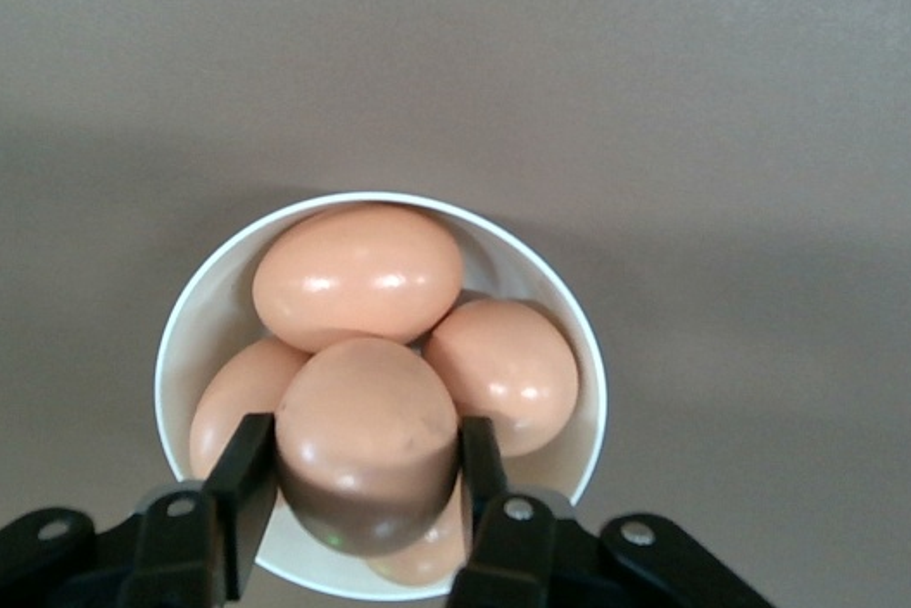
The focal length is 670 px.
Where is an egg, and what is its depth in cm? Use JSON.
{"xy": [373, 268], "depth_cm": 17.9}
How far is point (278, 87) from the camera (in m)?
0.206
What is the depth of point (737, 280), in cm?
21.5
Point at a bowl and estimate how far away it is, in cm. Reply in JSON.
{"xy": [213, 323], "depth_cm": 19.2}
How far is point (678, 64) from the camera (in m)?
0.200
